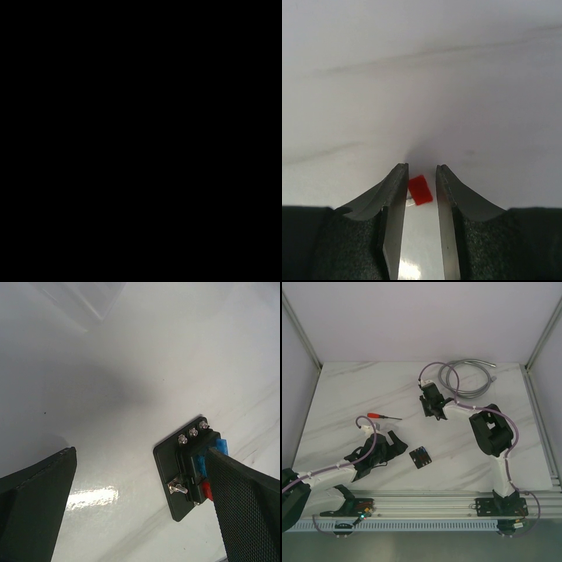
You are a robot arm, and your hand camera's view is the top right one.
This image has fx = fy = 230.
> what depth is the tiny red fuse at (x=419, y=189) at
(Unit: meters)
Around 0.146m.
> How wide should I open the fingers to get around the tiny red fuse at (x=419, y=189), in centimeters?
Around 1.1cm.
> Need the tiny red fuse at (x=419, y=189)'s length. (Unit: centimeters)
Around 1.7cm.
